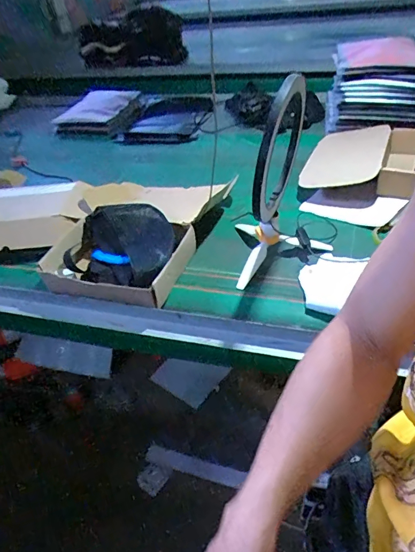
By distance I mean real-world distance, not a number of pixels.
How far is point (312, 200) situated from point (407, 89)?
48.0 cm

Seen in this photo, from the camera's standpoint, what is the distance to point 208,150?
1539mm

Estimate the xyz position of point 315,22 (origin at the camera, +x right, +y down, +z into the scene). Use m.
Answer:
(0.590, -1.383, 2.298)

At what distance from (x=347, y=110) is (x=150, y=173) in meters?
0.658

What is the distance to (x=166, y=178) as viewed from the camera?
1.516 metres

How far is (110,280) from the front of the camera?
31.86 inches

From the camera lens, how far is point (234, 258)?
3.358 feet

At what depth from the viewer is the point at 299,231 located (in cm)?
89.8

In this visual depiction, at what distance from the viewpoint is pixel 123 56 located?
2.289 meters

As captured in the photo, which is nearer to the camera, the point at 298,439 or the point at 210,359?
the point at 298,439

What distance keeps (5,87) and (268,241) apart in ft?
4.564

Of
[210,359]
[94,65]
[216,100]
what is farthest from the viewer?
[94,65]

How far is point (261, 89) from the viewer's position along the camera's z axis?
1590 mm

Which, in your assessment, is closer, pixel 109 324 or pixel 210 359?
pixel 109 324

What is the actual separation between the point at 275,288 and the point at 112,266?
326mm

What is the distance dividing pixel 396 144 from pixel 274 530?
1.091 meters

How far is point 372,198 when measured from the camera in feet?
3.323

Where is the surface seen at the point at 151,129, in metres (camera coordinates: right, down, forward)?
(-0.192, -0.503, 1.450)

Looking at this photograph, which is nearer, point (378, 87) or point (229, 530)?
point (229, 530)

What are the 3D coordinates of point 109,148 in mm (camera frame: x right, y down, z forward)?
(-333, -437, 1439)

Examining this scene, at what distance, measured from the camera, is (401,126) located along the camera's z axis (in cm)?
116.0

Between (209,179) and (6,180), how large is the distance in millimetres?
751

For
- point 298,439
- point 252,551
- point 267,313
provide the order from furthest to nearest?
point 267,313
point 298,439
point 252,551
